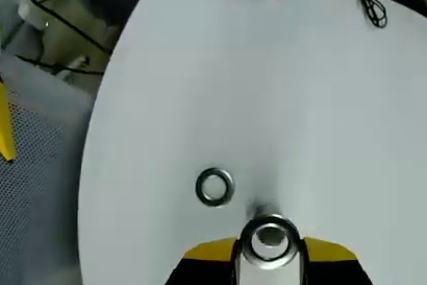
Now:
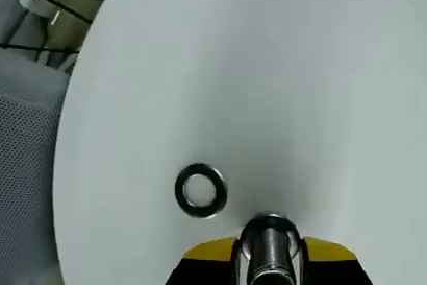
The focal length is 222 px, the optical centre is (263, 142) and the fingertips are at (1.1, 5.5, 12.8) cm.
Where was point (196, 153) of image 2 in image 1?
[211, 161]
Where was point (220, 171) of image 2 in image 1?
[230, 174]
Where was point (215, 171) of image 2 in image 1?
[226, 174]
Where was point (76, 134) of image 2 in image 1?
[104, 144]
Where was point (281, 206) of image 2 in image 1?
[282, 207]
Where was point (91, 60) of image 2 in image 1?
[115, 81]
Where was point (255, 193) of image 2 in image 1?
[257, 195]
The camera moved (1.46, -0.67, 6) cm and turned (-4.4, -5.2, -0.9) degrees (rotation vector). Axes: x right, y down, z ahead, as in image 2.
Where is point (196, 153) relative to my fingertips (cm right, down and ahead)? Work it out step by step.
In image 1: (211, 161)
Lens distortion: small
Without the rotation = (211, 161) rotated by (4.4, 5.2, 0.9) degrees = (232, 143)
Shift in x = 232 - 196 = 36 px
Pixels from centre = 232 - 263 = -31 px
Depth = (focal length * move right - pixels from centre * move ahead) / shift = (222 * 1.46 - (-31) * 6) / 36 = (324.12 - (-186)) / 36 = 510.12 / 36 = 14.2 cm
Right of the camera: about -4.5 cm
Down from the camera: about 0.8 cm
From the fingertips = (right, down, depth) - fingertips = (-4.5, 0.8, 14.2) - (1.1, 5.5, 12.8) = (-5.6, -4.7, 1.4) cm
If I closed now, would that point be between the fingertips? no
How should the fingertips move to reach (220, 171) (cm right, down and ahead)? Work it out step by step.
In image 1: (230, 174)
Lens distortion: small
Without the rotation = (230, 174) rotated by (4.4, 5.2, 0.9) degrees = (250, 156)
Shift in x = 250 - 220 = 30 px
Pixels from centre = 250 - 263 = -13 px
Depth = (focal length * move right - pixels from centre * move ahead) / shift = (222 * 1.46 - (-13) * 6) / 30 = (324.12 - (-78)) / 30 = 402.12 / 30 = 13.4 cm
Right of the camera = (x - centre x) * depth / focal length = (220 - 263) * 13.4 / 222 = -2.6 cm
Down from the camera = (y - centre y) * depth / focal length = (171 - 142) * 13.4 / 222 = 1.8 cm
From the fingertips = (right, down, depth) - fingertips = (-2.6, 1.8, 13.4) - (1.1, 5.5, 12.8) = (-3.7, -3.7, 0.6) cm
If I closed now, would that point be between the fingertips? no
